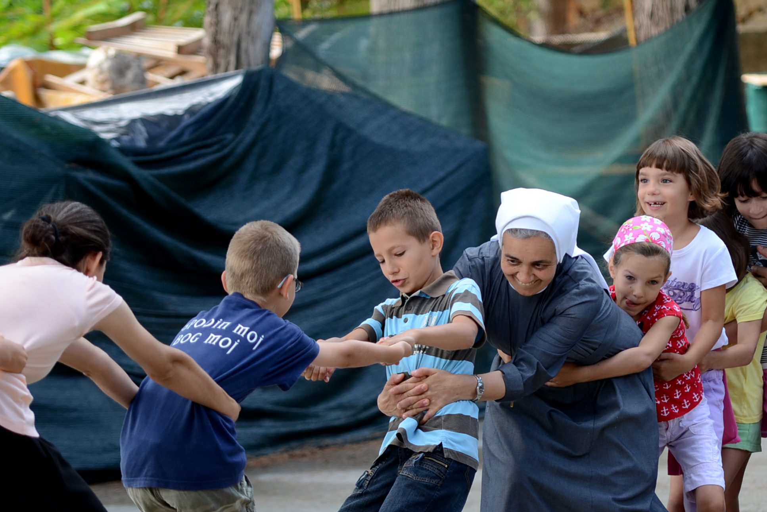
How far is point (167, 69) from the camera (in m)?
22.53
